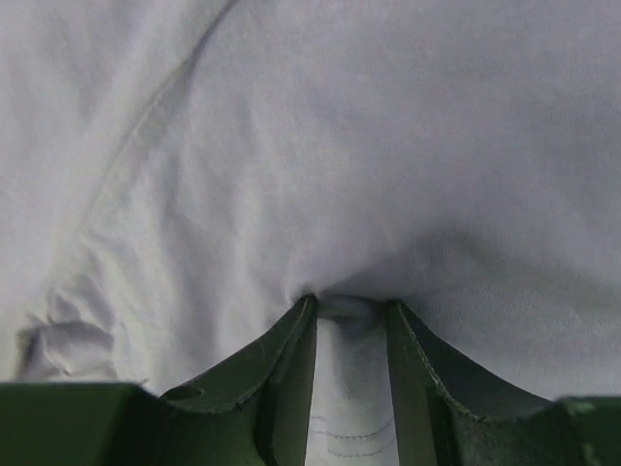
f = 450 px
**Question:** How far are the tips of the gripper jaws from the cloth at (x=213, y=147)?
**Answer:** around 70 millimeters

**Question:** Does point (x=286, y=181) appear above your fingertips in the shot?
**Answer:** yes

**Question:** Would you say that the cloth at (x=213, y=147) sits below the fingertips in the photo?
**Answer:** no

